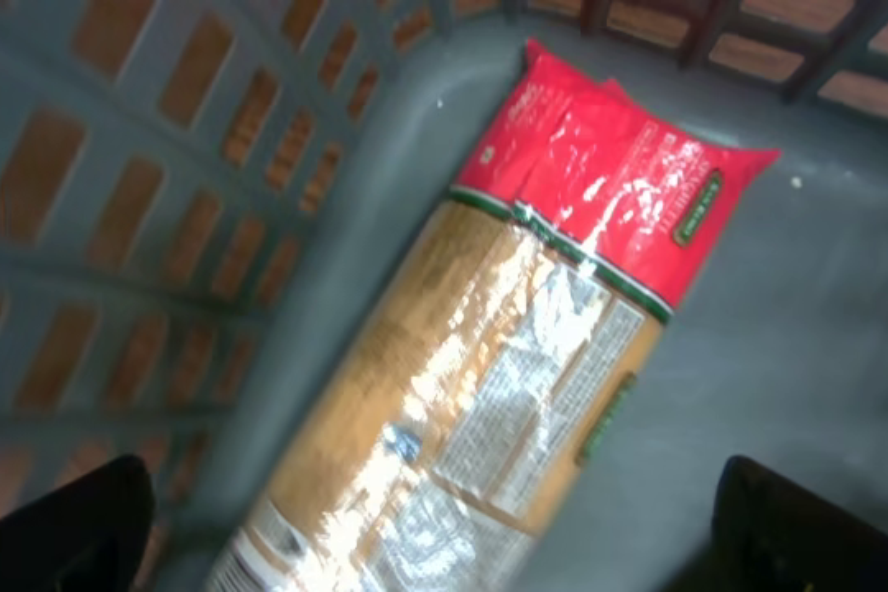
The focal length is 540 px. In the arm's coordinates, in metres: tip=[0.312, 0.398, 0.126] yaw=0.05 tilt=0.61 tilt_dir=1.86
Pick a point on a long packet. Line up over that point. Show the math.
Long packet: at (428, 471)
Spot straight below the gripper: (460, 437)
Error right in the picture ≈ -0.011 m
Error up in the picture ≈ -0.010 m
Picture right, in the arm's axes = (cos(yaw), sin(yaw)) = (cos(0.05), sin(0.05)) = (0.999, 0.050)
Picture up, in the arm's axes = (-sin(yaw), cos(yaw)) = (-0.050, 0.999)
Move = error right × picture right + error up × picture up = -0.011 × (0.999, 0.050) + (-0.010) × (-0.050, 0.999) = (-0.010, -0.011) m
Goal = tip + move = (0.312, 0.398) + (-0.010, -0.011) = (0.302, 0.387) m
Distance to move = √((-0.010)² + (-0.011)²) = 0.015 m
Lined up to begin with (within 0.02 m)? 0.015 < 0.02, so yes
